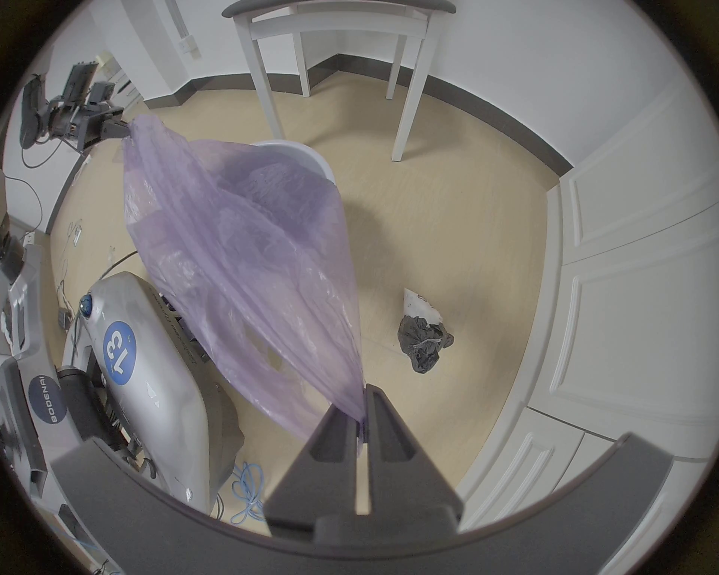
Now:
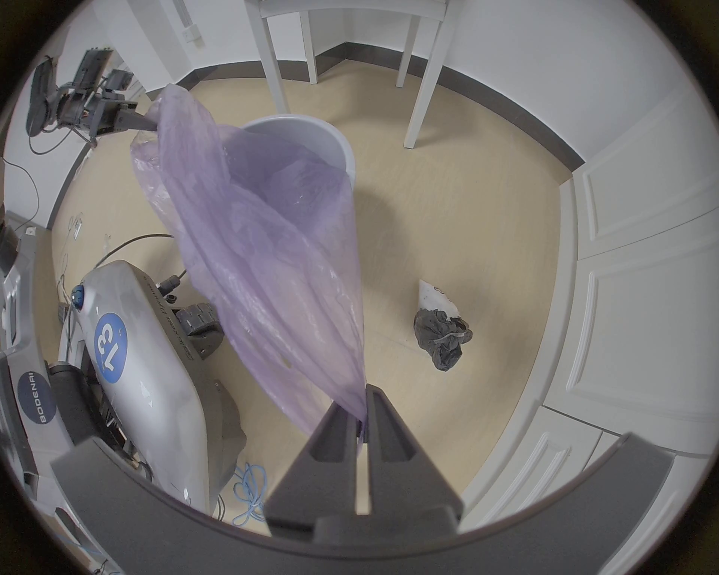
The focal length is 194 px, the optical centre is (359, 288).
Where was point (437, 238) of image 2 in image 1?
[422, 248]
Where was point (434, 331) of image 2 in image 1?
[414, 336]
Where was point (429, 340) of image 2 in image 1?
[409, 346]
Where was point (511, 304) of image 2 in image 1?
[496, 309]
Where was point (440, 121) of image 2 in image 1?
[428, 133]
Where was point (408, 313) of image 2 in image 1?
[394, 320]
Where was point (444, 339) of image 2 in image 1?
[422, 344]
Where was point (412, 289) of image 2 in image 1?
[398, 297]
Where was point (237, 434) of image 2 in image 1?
[236, 433]
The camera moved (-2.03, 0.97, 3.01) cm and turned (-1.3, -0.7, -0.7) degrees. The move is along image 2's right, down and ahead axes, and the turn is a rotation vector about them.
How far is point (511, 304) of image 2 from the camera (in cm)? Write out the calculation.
Same point in image 1: (496, 309)
Lens distortion: too large to triangulate
Depth ~ 42.4 cm
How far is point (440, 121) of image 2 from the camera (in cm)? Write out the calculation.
Same point in image 1: (428, 133)
Lens distortion: too large to triangulate
Depth ~ 50.0 cm
